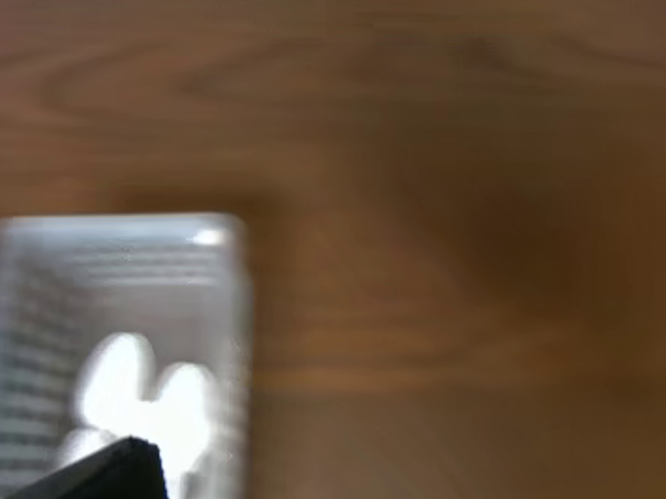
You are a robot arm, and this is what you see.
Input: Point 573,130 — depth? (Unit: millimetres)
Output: 460
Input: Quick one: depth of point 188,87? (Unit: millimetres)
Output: 497
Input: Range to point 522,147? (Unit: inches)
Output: 18.0
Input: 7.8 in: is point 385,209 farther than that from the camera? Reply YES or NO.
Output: YES
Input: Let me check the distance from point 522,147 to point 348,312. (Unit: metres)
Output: 0.186
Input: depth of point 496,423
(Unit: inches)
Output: 15.2
